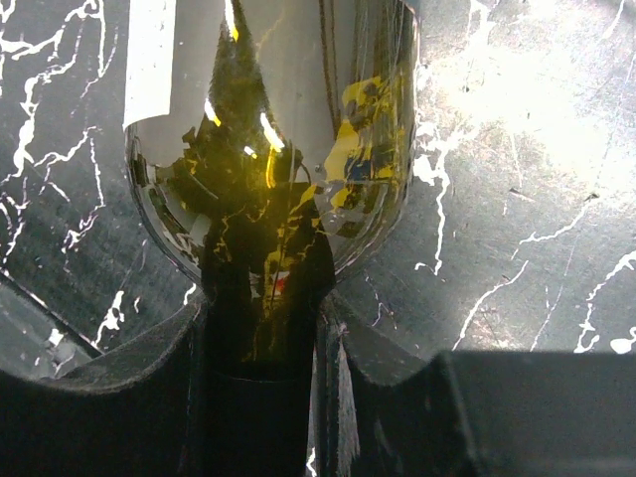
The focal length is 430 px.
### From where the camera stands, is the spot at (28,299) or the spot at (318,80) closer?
The spot at (318,80).

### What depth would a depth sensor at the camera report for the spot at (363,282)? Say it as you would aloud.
Two hundred six millimetres.

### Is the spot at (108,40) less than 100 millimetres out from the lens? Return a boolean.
False

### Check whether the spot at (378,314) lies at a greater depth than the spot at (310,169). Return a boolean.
True

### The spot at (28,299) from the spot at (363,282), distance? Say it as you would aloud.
Two hundred fifteen millimetres.

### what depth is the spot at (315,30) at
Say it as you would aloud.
Eighty-six millimetres.

